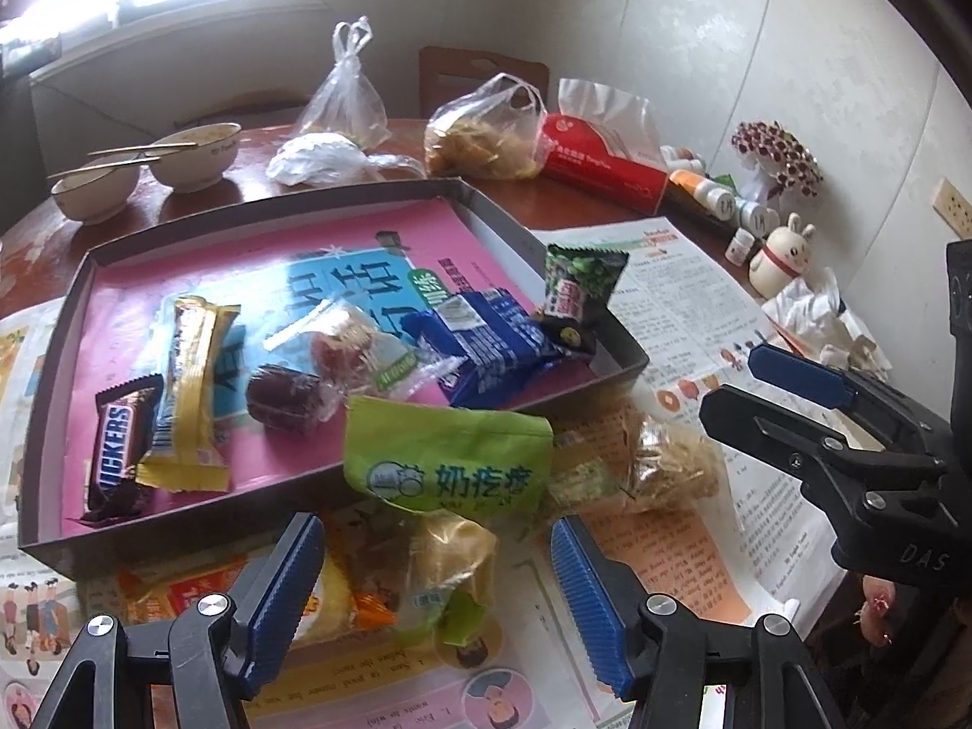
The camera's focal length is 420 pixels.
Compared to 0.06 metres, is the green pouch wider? no
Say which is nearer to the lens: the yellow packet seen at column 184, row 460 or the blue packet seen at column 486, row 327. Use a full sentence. Comparing the yellow packet seen at column 184, row 460 with the blue packet seen at column 486, row 327, the nearer to the camera is the yellow packet.
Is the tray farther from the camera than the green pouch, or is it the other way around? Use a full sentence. Of the tray and the green pouch, the more distant from the viewpoint is the tray.
